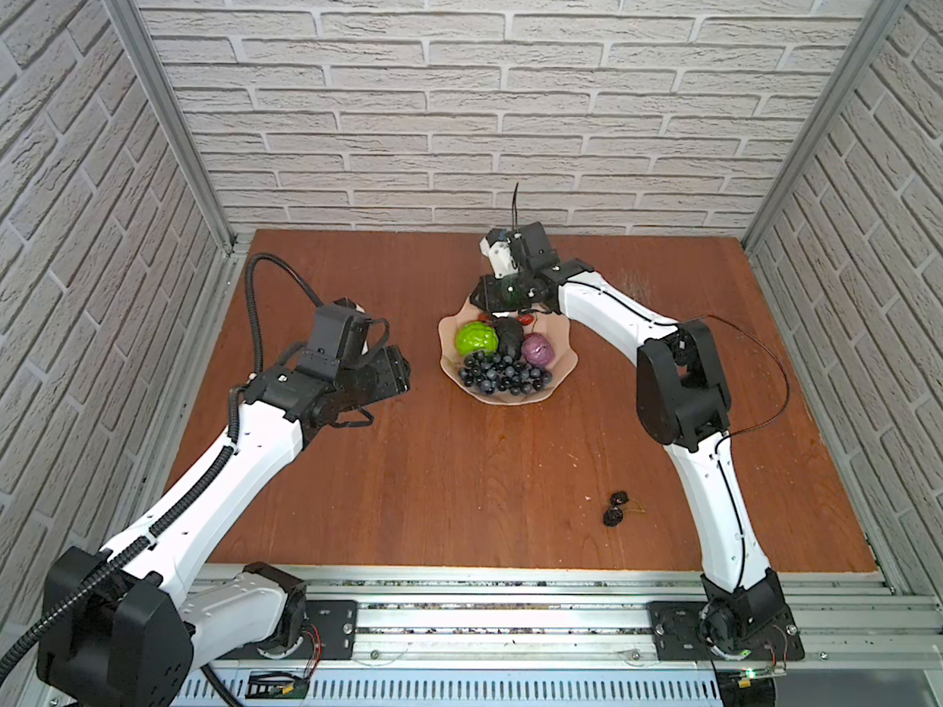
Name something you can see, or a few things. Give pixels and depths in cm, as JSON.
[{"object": "dark grape bunch", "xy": [490, 374], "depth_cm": 91.9}, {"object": "dark cherry pair", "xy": [613, 515], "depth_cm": 83.6}]
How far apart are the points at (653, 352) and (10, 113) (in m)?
0.811
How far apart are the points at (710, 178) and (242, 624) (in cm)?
112.6
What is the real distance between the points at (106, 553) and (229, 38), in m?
0.827
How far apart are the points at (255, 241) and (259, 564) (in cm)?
74.8
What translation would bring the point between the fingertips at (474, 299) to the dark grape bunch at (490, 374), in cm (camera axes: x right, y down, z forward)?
2.6, 12.3, -12.6
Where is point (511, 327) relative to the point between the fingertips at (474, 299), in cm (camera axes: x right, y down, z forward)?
6.9, 5.3, -1.5
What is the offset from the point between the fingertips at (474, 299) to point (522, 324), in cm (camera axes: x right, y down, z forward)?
9.2, 4.8, -0.2
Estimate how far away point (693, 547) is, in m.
0.834
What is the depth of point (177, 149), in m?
1.053
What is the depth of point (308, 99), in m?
1.022
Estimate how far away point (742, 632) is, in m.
0.665
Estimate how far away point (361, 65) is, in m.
0.974
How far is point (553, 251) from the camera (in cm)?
86.7
